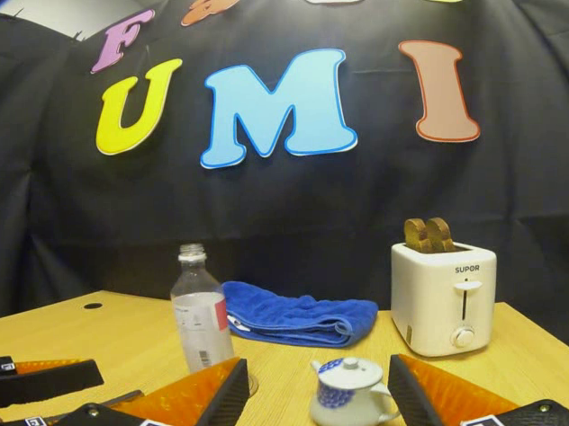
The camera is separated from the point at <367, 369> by 206 millimetres.
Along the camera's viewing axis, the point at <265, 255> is 615 millimetres out.
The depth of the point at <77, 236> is 744 millimetres.
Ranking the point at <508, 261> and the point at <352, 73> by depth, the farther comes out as the point at <352, 73>.
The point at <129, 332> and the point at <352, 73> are 781 millimetres apart.
